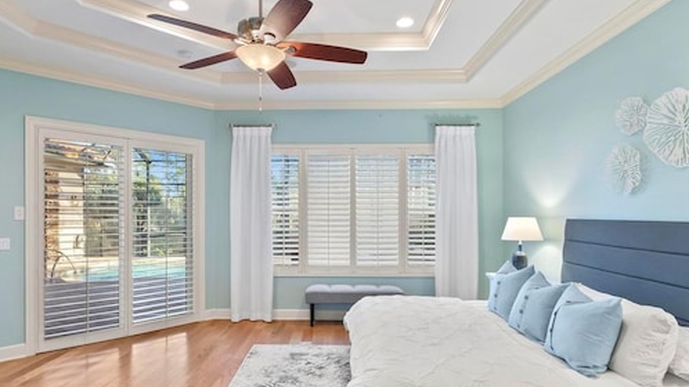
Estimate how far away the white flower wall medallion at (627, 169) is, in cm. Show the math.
Edges: (624, 144), (624, 194)
Actual span ≈ 37.5 cm
Apparent span = 194 - 144 = 50 px
Focal length ≈ 380 px
Distance = focal length · actual span / apparent span = 380 · 37.5 / 50 = 285.0 cm
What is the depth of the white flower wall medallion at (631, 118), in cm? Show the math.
Edges: (631, 96), (631, 135)
Actual span ≈ 27.9 cm
Apparent span = 135 - 96 = 39 px
Distance = focal length · actual span / apparent span = 380 · 27.9 / 39 = 271.8 cm
